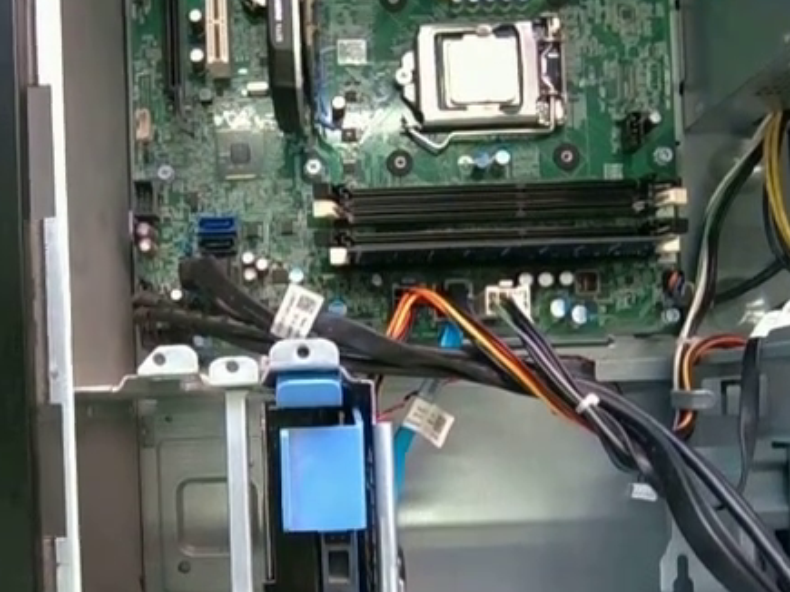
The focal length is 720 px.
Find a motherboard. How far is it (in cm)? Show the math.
Position in the image: (364, 129)
Opposite edges: (133, 147), (676, 147)
Size in pixels = 676 - 133 = 543 px
Real size: about 24.5 cm
Distance = focal length * real size / size in pixels = 720 * 24.5 / 543 = 32.5 cm
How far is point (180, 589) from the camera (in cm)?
33.3
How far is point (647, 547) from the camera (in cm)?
33.9
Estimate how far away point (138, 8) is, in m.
0.322
